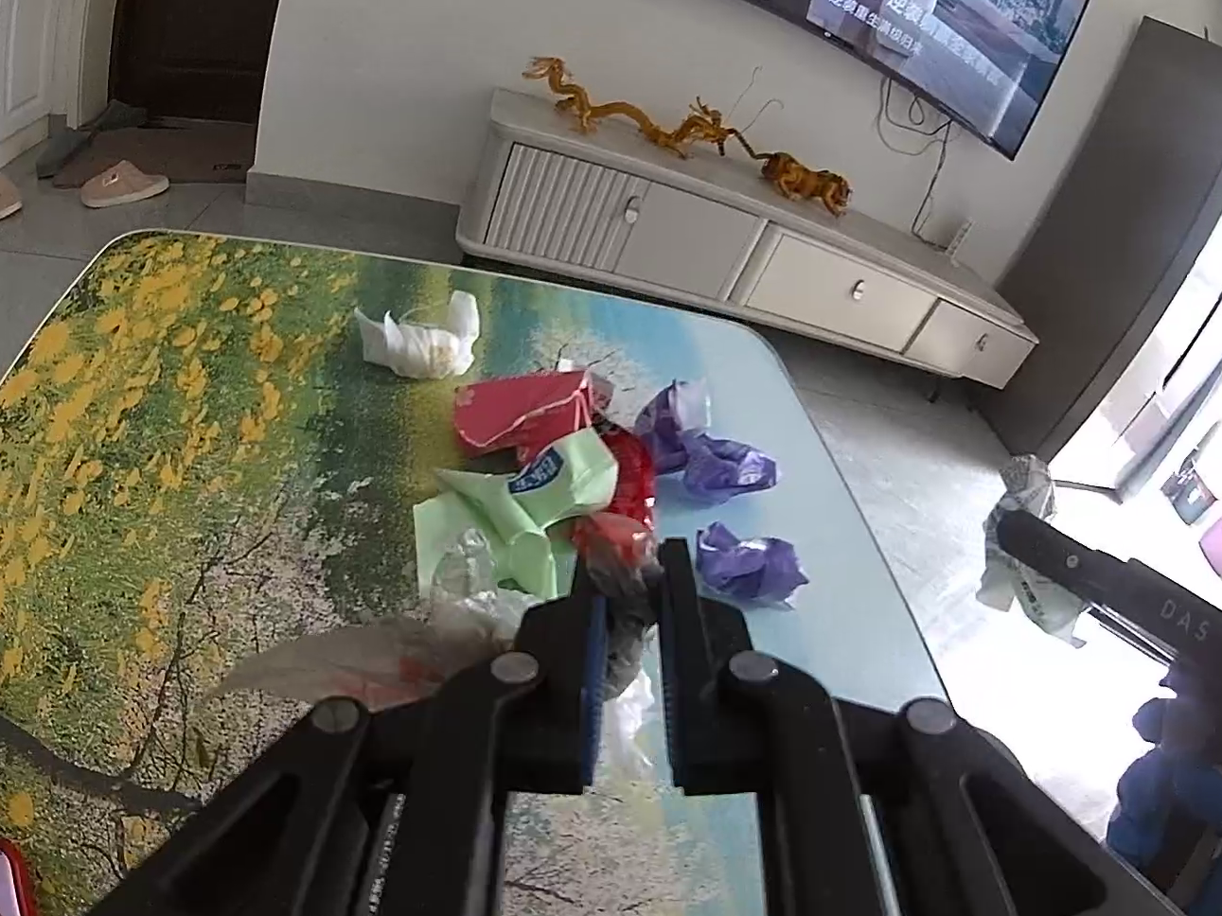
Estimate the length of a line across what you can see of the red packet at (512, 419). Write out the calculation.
Actual span: about 7.4 cm
Edges: (454, 427), (598, 409)
Apparent span = sqrt((598 - 454)^2 + (427 - 409)^2) = 145 px
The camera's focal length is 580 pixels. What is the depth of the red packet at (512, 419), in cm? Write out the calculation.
Distance = focal length * actual span / apparent span = 580 * 7.4 / 145 = 29.6 cm
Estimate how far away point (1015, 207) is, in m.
1.639
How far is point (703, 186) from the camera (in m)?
1.145
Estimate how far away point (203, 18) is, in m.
1.226
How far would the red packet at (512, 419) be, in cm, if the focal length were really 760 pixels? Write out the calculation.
Distance = focal length * actual span / apparent span = 760 * 7.4 / 145 = 38.8 cm
